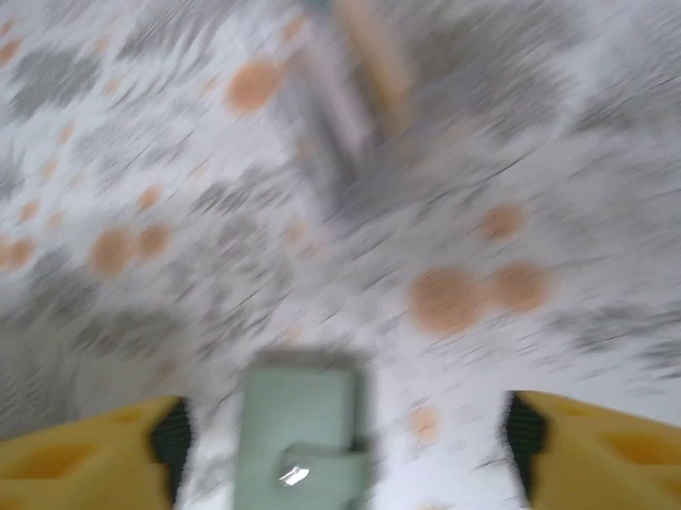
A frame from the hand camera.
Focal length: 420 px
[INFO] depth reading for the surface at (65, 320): 0.327 m.
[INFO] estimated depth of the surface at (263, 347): 0.265 m.
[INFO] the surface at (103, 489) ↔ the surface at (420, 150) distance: 0.240 m.
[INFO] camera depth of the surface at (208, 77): 0.341 m.
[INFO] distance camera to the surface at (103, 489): 0.065 m.
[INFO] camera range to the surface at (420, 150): 0.263 m.
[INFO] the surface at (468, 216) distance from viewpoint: 0.243 m.
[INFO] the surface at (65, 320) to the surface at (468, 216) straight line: 0.315 m.
